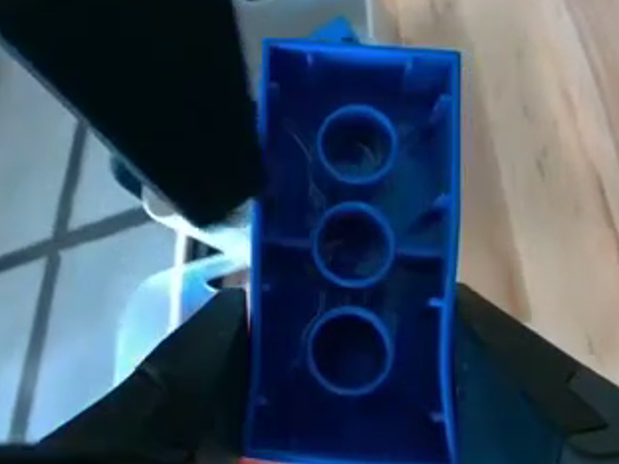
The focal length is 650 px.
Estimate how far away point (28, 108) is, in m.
2.80
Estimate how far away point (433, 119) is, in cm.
10.6
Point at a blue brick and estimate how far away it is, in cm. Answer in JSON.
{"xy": [352, 258], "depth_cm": 10.2}
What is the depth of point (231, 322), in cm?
8.9
